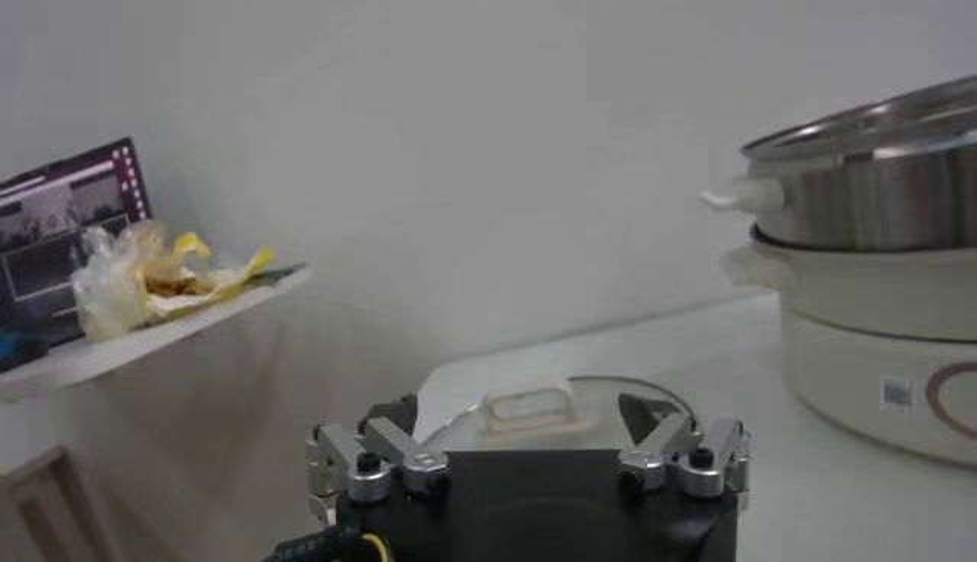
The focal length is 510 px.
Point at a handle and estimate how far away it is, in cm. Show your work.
Location: (754, 194)
Endpoints: (703, 192), (785, 198)
Apparent size = √((785 - 703)² + (198 - 192)²) = 82 px
Real size ≈ 6.2 cm
Distance = focal length · real size / apparent size = 510 · 6.2 / 82 = 38.6 cm
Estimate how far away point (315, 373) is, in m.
0.88
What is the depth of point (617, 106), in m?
0.67
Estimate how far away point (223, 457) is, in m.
0.98
